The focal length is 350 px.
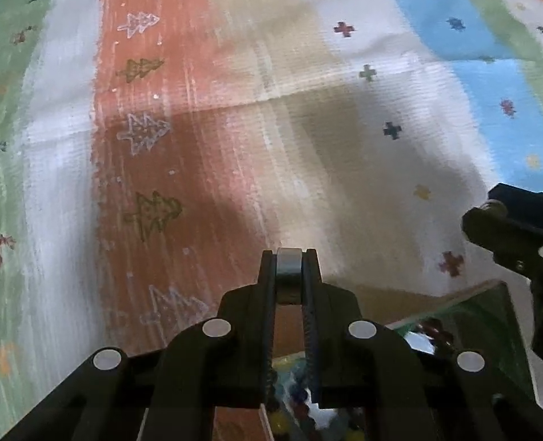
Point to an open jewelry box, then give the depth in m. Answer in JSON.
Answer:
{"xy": [504, 314], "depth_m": 0.155}

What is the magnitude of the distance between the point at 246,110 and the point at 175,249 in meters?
0.12

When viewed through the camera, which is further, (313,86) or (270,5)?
(270,5)

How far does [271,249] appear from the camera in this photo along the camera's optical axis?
22.5cm

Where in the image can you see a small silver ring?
(289, 269)

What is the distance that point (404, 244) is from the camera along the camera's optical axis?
0.23 meters

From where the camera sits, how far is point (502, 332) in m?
0.15

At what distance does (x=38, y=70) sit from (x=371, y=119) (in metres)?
0.31

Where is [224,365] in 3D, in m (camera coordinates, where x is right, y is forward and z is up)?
(-0.011, 0.076, -0.034)

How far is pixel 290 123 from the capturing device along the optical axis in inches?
10.11

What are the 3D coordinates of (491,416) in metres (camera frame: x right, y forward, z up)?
(0.042, 0.052, -0.041)

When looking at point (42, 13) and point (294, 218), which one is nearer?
point (294, 218)

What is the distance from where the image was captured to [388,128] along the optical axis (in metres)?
0.26

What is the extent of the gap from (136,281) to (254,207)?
3.62 inches

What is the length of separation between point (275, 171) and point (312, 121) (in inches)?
2.04

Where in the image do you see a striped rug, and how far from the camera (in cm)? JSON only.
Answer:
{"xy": [224, 57], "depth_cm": 27.2}

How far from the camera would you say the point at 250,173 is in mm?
242

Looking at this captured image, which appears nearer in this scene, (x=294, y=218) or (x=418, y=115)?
(x=294, y=218)

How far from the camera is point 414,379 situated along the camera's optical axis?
6.5cm

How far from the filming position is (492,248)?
0.12m
